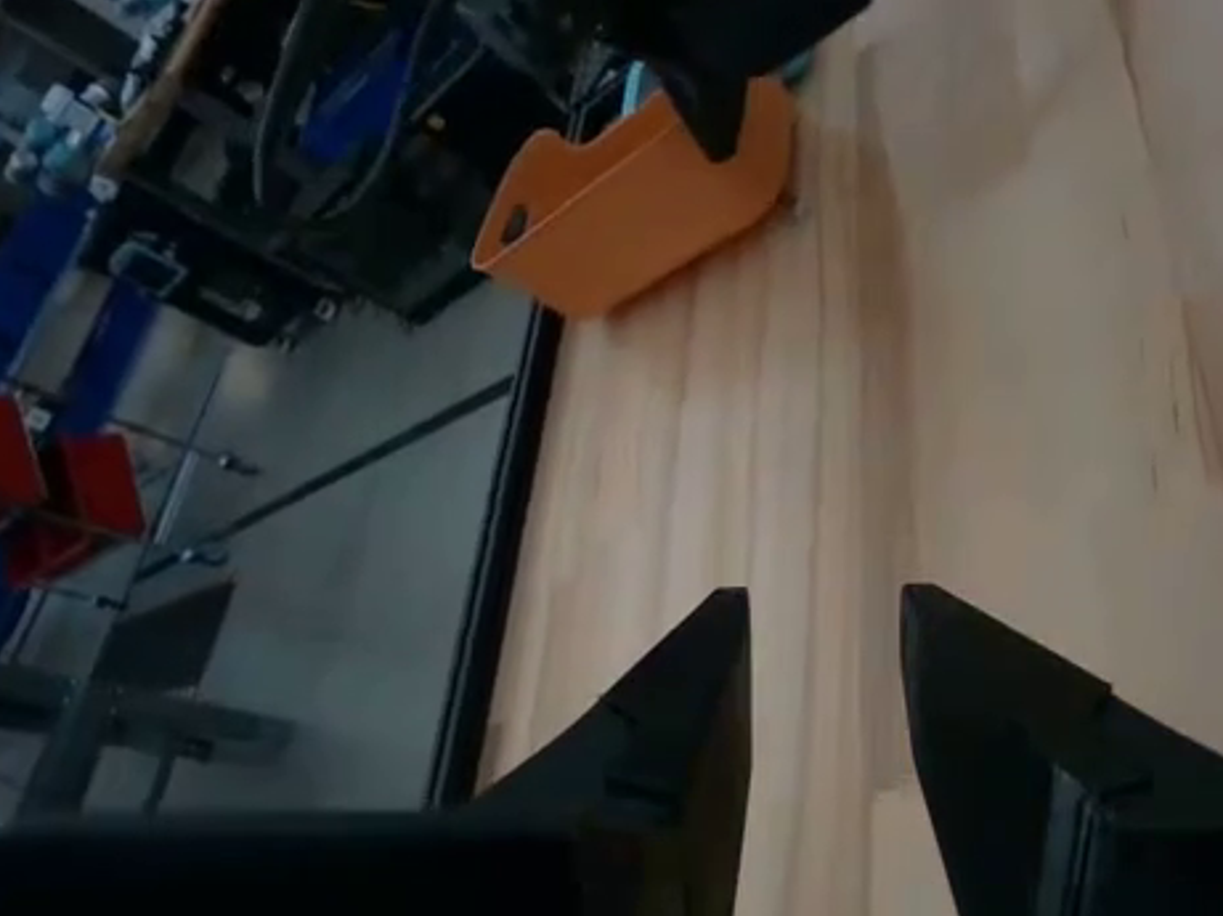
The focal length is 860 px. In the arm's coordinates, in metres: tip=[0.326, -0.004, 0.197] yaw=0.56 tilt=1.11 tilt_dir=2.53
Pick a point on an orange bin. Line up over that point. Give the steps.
Orange bin: at (619, 205)
Spot straight below the gripper: (1212, 875)
Error right in the image: about -0.183 m
Error up in the image: about 0.356 m
Image right, in the arm's axes = (cos(yaw), sin(yaw)) = (cos(0.56), sin(0.56)) = (0.847, 0.531)
Image up, in the arm's axes = (-sin(yaw), cos(yaw)) = (-0.531, 0.847)
Move = error right * image right + error up * image up = -0.183 * (0.847, 0.531) + 0.356 * (-0.531, 0.847) = (-0.344, 0.204) m
Target = tip + move = (0.326, -0.004) + (-0.344, 0.204) = (-0.018, 0.200) m
Length of the move = sqrt((-0.344)^2 + 0.204^2) = 0.400 m
Lined up to begin with (within 0.02 m)? 0.400 >= 0.02, so no
